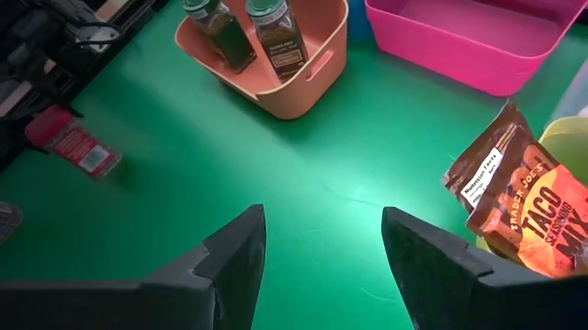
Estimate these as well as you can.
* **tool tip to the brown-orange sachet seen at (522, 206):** 0.17 metres
